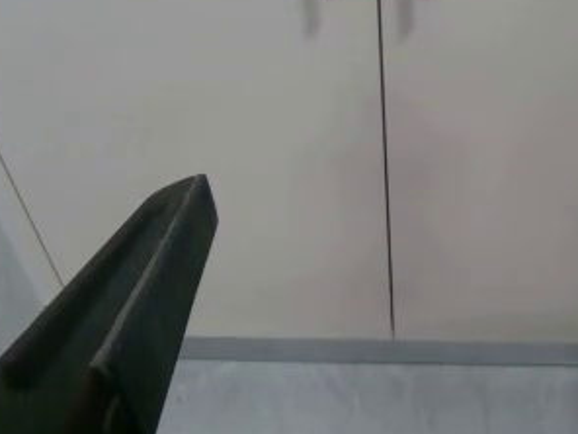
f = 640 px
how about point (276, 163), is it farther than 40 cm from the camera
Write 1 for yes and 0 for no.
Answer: 1
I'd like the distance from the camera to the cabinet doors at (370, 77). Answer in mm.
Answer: Its depth is about 585 mm.
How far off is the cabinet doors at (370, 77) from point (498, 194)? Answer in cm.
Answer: Around 18.4 cm.
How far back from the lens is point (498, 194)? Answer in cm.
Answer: Point (498, 194) sits about 63.7 cm away.
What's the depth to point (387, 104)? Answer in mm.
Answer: Roughly 598 mm.
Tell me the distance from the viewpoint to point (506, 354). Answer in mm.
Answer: 849 mm.
